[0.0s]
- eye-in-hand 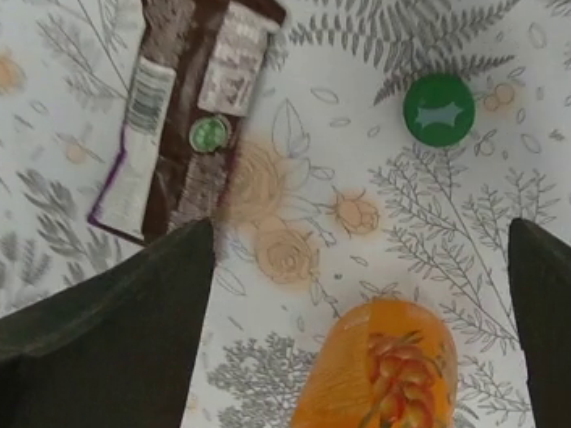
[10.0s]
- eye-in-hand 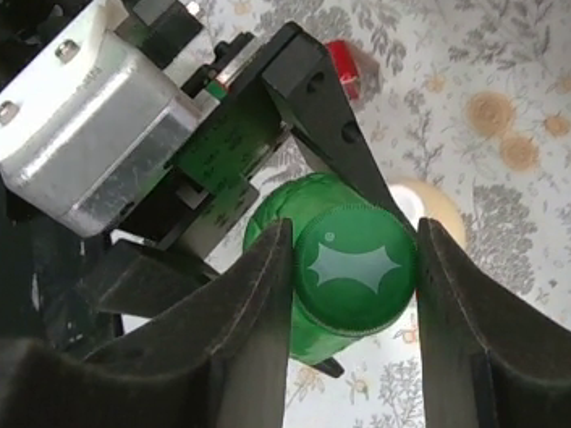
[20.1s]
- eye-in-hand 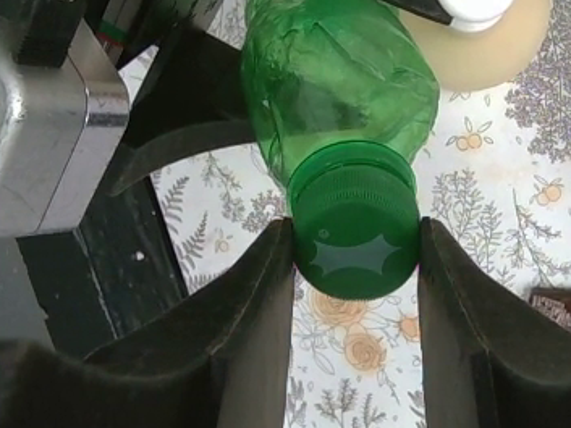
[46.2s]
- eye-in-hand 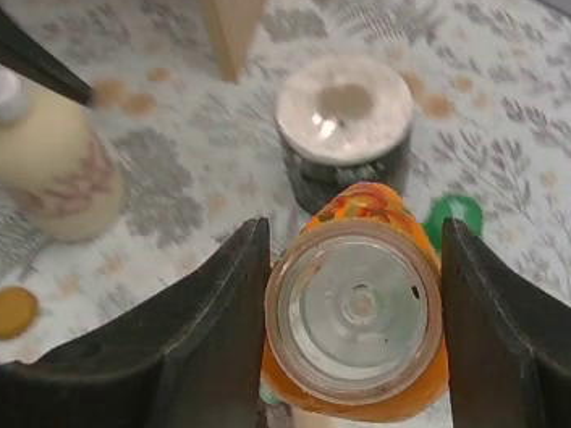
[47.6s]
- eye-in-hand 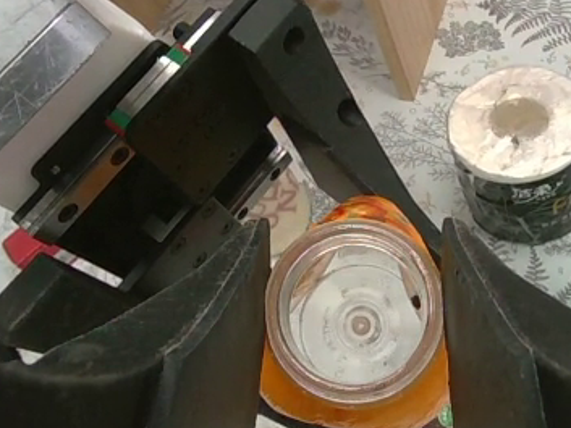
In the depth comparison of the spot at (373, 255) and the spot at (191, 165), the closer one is the spot at (373, 255).
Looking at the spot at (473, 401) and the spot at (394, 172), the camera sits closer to the spot at (473, 401).
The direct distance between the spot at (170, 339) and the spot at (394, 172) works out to 13.6 centimeters.
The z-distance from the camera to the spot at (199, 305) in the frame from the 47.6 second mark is 9.6 centimeters.
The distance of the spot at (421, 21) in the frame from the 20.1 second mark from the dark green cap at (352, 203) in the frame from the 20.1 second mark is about 15.7 centimeters.
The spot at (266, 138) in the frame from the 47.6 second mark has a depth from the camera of 24.2 centimeters.
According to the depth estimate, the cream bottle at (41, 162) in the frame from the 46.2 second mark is 45.8 centimeters from the camera.
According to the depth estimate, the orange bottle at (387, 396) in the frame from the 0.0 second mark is 22.9 centimeters from the camera.
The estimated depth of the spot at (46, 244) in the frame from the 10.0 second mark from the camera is 57.9 centimeters.
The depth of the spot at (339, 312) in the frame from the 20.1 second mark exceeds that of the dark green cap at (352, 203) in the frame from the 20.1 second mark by 32.1 centimeters.
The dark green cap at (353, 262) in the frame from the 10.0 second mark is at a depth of 13.9 centimeters.
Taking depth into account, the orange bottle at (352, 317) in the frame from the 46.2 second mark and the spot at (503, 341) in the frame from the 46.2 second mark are 6.3 centimeters apart.
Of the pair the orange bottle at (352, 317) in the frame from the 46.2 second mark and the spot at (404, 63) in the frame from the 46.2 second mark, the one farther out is the spot at (404, 63) in the frame from the 46.2 second mark.
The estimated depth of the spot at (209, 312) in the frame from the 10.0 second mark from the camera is 9.3 centimeters.
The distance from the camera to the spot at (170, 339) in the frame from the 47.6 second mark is 8.3 centimeters.
